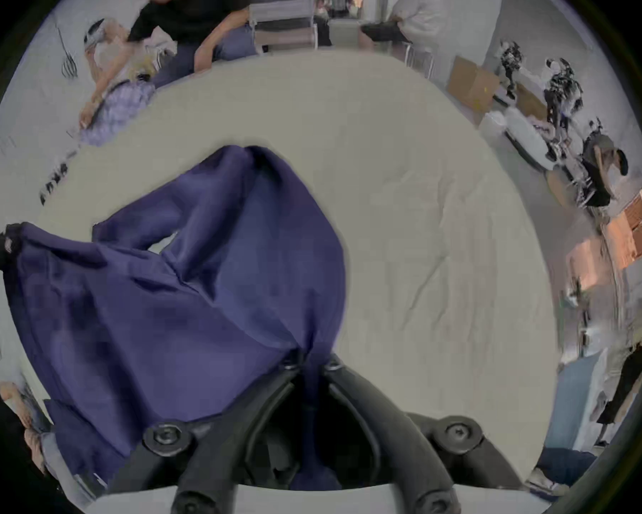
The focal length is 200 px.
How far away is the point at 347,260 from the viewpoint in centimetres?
17.9

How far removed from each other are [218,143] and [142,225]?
0.164m

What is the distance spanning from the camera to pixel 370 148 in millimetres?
232

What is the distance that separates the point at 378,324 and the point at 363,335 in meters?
0.016

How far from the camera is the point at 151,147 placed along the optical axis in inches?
11.14

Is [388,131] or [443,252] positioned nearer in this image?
[443,252]

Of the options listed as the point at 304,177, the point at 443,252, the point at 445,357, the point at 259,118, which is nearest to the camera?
the point at 445,357

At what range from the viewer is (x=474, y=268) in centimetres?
17.1

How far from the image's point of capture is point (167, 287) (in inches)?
7.44

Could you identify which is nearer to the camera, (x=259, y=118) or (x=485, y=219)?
(x=485, y=219)

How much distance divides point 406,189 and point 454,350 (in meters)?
0.173

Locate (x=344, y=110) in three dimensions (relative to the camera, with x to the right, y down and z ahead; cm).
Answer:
(3.9, -23.5, 27.1)

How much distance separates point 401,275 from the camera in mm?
172

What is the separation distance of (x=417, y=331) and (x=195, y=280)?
219mm

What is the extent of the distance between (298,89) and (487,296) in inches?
17.91

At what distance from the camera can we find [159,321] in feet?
0.585

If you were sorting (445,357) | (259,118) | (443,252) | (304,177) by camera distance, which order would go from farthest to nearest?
(259,118)
(304,177)
(443,252)
(445,357)

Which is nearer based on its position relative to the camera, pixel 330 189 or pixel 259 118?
pixel 330 189

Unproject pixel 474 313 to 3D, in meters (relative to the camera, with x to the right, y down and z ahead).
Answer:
(0.149, 0.053, 0.155)

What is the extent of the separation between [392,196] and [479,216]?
116 millimetres

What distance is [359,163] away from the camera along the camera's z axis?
222mm

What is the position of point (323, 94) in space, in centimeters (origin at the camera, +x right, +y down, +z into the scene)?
(0.7, -29.9, 29.8)

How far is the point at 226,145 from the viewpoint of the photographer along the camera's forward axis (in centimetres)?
24.9
